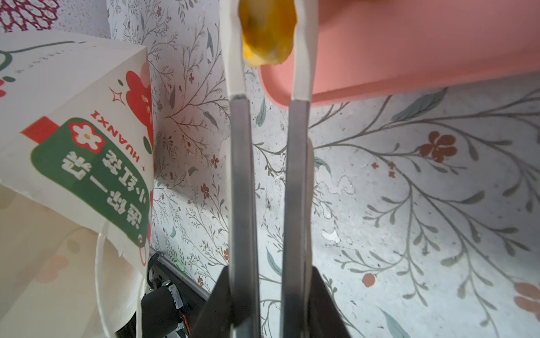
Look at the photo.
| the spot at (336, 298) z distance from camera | 18.0 cm |
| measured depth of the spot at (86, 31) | 51.6 cm |
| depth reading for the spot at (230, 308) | 7.8 cm |
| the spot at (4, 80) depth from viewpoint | 16.0 cm |
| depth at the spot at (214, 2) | 22.7 cm |
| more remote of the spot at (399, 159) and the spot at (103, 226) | the spot at (103, 226) |
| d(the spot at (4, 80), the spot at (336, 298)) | 28.3 cm |
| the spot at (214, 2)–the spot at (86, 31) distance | 49.0 cm |
